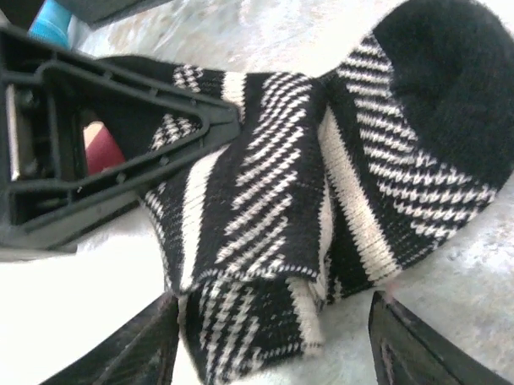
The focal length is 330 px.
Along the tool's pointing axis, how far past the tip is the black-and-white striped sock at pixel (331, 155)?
~0.041 meters
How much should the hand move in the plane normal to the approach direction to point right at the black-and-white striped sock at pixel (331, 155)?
0.020 meters right; 0.032 meters up
